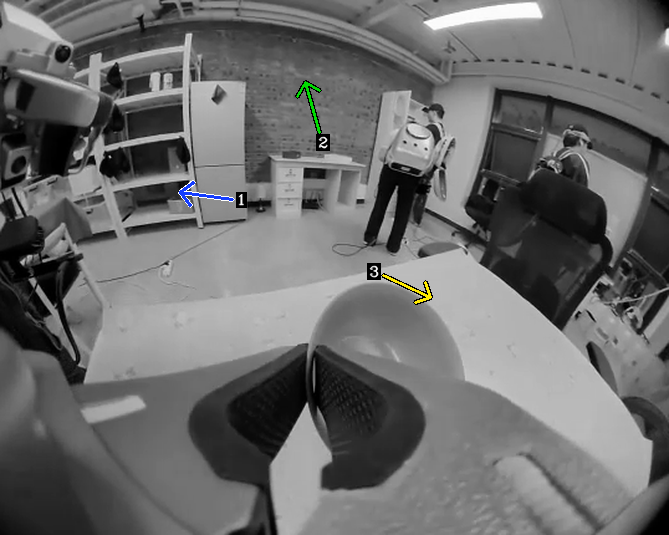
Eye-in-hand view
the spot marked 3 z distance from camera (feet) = 1.0
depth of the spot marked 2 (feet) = 5.9
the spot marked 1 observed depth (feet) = 5.8
